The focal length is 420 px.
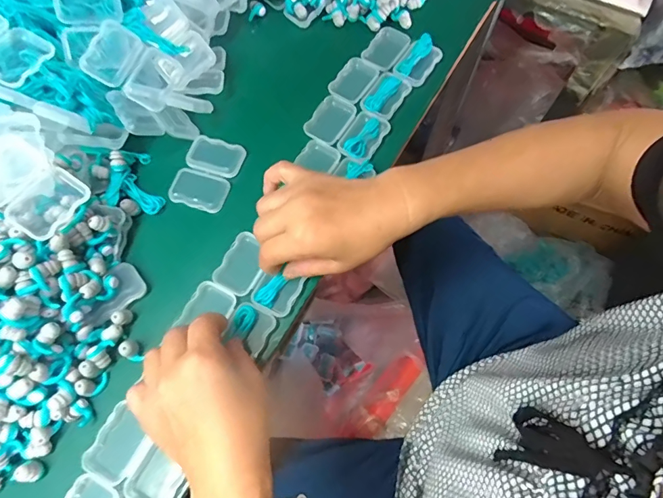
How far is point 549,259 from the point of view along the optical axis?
1.051 meters

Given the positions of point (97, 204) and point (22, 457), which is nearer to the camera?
point (22, 457)

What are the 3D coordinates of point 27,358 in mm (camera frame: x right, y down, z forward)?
(-224, 81, 310)

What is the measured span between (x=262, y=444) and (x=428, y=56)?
16.70 inches

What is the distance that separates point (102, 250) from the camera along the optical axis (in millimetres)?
370

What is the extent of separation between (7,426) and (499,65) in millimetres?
1012

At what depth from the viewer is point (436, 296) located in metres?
0.552

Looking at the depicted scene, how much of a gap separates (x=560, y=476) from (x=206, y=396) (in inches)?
8.63

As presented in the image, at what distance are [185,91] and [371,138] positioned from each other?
0.197 m

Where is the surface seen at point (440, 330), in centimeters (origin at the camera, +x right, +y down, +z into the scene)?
(14.3, 10.7, 55.4)

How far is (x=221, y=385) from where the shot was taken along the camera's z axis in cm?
27.2

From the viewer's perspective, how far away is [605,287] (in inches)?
38.88

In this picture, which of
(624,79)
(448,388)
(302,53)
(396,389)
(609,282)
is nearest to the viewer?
(448,388)

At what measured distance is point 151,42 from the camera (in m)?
0.402

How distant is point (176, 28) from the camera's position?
0.428m

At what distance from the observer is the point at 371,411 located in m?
0.567

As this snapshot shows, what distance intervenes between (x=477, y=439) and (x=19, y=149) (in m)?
0.441

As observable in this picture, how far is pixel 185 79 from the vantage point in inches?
16.79

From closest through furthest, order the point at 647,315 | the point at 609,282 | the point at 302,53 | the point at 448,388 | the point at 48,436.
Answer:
the point at 647,315 → the point at 48,436 → the point at 448,388 → the point at 302,53 → the point at 609,282

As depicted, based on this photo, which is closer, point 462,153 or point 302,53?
point 462,153

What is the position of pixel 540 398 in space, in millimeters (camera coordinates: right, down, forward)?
(149, 107, 301)

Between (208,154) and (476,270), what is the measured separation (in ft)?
1.147

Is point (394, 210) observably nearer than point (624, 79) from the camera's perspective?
Yes
